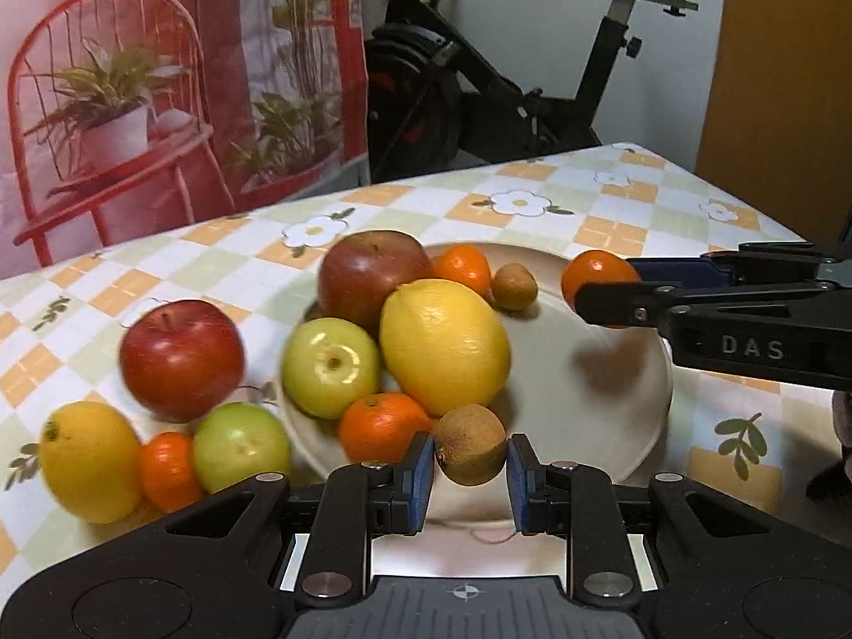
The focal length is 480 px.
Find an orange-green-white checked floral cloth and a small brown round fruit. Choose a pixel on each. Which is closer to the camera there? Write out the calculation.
Orange-green-white checked floral cloth: pixel (59, 344), depth: about 26.7 cm
Small brown round fruit: pixel (468, 434), depth: about 15.0 cm
Compare the depths: 15.0 < 26.7
Closer to the camera: small brown round fruit
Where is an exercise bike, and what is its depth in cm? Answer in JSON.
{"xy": [421, 116], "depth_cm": 125.3}
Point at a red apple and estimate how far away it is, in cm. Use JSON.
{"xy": [180, 358], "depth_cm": 19.5}
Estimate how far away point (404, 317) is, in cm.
20.1
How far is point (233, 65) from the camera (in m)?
0.783
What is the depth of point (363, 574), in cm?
6.5
